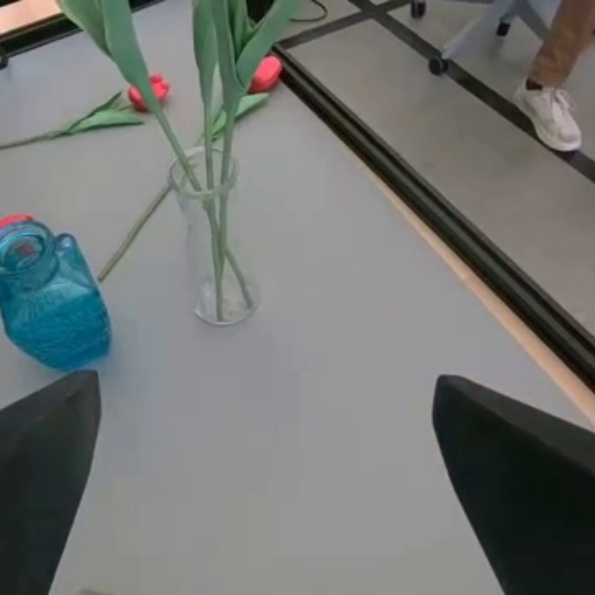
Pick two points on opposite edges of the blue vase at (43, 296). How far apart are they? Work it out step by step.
Physical span ≈ 6.4 cm
Edge pixels: (0, 313), (93, 277)
Span in the image = √((93 - 0)² + (313 - 277)²) = 100 px
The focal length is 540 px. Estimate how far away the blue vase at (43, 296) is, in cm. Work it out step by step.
Depth = focal length · physical span / span in the image = 540 · 6.4 / 100 = 34.6 cm
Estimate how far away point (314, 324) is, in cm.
43.2
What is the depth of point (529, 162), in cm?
162.9
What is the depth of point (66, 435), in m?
0.087
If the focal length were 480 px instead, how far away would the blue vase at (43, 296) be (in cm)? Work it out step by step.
Depth = focal length · physical span / span in the image = 480 · 6.4 / 100 = 30.7 cm
